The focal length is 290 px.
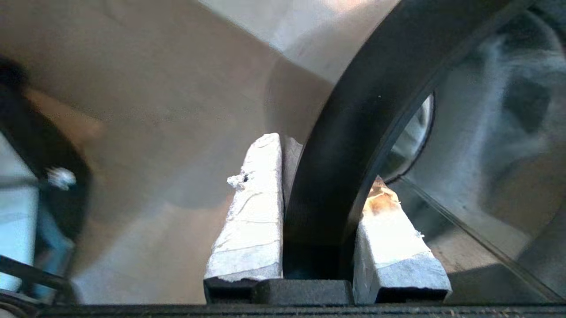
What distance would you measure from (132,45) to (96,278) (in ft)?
2.176

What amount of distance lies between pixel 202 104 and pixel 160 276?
0.540 meters

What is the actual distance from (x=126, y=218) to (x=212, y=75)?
465mm

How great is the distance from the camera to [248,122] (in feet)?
2.392

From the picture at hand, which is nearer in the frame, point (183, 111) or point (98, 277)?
point (183, 111)

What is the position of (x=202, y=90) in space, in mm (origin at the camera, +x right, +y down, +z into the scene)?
(-200, -169, 693)

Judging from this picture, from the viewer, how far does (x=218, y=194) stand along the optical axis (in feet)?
2.592

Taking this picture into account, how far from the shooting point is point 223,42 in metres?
0.677

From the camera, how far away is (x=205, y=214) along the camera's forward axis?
793mm

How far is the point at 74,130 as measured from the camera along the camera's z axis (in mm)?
697

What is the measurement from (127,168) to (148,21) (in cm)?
36.6

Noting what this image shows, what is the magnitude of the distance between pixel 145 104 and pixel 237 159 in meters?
0.260

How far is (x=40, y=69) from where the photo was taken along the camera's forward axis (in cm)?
64.3

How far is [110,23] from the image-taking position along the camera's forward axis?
63.7cm

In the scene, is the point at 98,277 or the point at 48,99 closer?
the point at 48,99

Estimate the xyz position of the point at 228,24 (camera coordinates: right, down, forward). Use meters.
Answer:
(-0.131, -0.317, 0.664)

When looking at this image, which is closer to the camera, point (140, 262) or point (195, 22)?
point (195, 22)

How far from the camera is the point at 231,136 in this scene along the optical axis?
73.7cm

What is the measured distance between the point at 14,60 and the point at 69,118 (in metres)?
0.154

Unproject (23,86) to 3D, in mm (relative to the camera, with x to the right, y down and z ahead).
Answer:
(-604, -171, 653)

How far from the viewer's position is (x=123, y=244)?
31.70 inches
